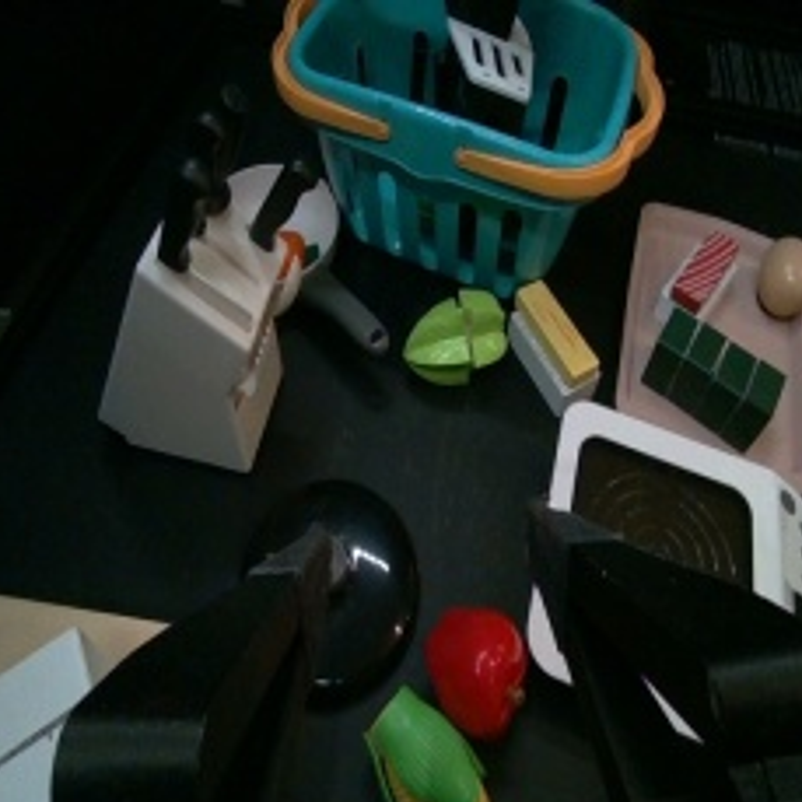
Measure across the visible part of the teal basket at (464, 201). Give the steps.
Physical size ≈ 22.4 cm
Edges: (323, 148), (642, 148)
Size in the image = 642 − 323 = 319 px
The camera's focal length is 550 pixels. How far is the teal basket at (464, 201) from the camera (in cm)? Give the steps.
Depth = focal length × physical size ÷ size in the image = 550 × 22.4 ÷ 319 = 38.6 cm
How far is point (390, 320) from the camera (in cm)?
43.6
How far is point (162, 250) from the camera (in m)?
0.267
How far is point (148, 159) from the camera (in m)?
0.512
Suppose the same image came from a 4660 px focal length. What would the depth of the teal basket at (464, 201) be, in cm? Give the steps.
Depth = focal length × physical size ÷ size in the image = 4660 × 22.4 ÷ 319 = 327.2 cm
